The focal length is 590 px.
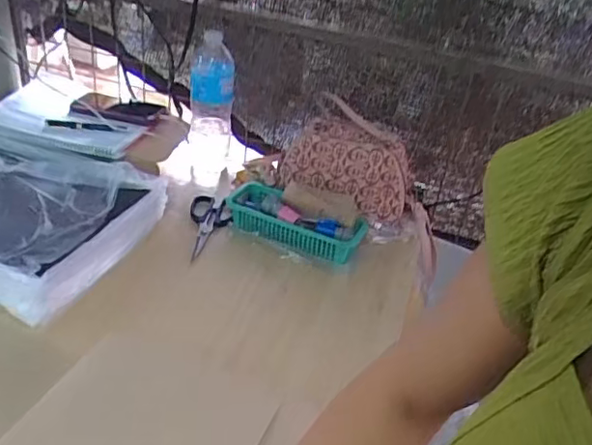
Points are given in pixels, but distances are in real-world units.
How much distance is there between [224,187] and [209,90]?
0.619 ft

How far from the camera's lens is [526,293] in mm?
294

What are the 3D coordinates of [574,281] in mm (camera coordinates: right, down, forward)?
(118, 25, 249)

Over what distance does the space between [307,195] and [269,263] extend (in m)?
0.14

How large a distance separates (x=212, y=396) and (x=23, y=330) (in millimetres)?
287

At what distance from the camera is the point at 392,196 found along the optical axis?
1.04m

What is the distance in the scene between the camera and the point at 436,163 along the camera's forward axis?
1190 mm

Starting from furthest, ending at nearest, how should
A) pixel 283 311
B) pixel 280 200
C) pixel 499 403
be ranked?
pixel 280 200
pixel 283 311
pixel 499 403

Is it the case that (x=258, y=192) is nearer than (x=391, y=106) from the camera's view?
Yes

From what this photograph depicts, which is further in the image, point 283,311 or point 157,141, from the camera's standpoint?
point 157,141

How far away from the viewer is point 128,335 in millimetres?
731

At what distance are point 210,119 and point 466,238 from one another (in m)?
0.59

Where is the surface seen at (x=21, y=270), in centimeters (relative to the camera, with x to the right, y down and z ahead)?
(-34.9, 6.1, 75.0)

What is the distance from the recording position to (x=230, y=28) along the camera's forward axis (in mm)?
1121

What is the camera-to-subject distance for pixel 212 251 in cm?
94.8

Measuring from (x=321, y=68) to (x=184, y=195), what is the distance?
1.185 feet

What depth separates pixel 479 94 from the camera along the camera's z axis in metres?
1.12

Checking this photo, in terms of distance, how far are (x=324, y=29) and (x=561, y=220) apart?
92.4 cm

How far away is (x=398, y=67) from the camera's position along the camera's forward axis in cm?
113.1

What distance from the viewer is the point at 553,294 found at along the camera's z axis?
0.26m

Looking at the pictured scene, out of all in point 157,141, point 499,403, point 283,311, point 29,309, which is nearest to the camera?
point 499,403

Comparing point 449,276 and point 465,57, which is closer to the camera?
point 465,57

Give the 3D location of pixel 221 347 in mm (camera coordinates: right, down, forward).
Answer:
(-95, 159, 750)
